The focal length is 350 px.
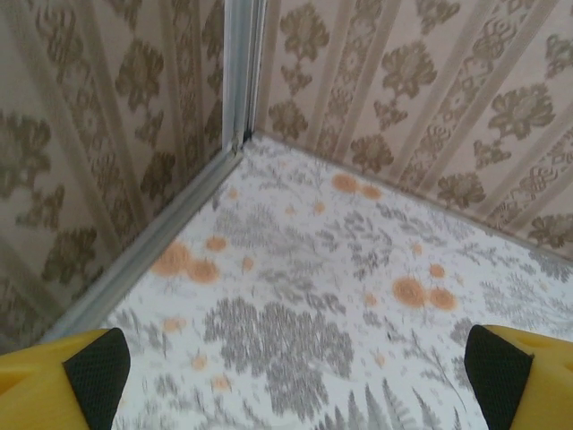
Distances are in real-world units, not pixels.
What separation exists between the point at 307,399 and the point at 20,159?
0.314 metres

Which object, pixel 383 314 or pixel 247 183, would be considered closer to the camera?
pixel 383 314

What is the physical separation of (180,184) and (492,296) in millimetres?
440

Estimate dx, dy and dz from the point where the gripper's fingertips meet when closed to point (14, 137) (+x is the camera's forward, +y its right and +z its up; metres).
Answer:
(0.157, -0.201, 0.091)

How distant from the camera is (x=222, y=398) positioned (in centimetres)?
31.5

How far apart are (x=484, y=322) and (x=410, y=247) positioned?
12.1 cm

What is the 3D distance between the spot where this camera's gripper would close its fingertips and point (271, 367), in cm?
26.9

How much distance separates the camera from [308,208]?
47.6 cm

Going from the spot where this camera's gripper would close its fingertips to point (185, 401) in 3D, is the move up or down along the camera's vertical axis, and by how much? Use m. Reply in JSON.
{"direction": "down", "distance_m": 0.131}

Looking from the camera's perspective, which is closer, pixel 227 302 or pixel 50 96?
pixel 50 96

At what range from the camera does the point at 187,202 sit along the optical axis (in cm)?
45.6

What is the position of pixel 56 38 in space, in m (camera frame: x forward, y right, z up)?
(0.250, -0.168, 0.128)

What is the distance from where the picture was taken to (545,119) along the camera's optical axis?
1.329ft

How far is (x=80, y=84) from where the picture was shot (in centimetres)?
28.3

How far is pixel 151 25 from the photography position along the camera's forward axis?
330 millimetres

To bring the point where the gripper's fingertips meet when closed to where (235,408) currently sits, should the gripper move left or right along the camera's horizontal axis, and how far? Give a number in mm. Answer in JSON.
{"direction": "left", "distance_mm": 50}

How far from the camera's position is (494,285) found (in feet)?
1.451

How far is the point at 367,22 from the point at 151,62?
25.4 cm

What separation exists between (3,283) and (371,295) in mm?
357

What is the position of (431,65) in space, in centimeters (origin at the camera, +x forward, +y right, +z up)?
(41.8, 17.2, 18.1)

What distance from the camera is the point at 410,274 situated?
433 millimetres

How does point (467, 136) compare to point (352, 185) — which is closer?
point (467, 136)

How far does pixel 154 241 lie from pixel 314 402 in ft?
0.813

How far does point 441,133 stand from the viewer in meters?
0.466

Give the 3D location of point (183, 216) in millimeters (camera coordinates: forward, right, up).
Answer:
(437, -132, -1)

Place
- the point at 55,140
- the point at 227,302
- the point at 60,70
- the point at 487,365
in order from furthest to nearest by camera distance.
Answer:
the point at 227,302, the point at 55,140, the point at 60,70, the point at 487,365

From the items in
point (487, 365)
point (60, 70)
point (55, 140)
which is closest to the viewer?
point (487, 365)
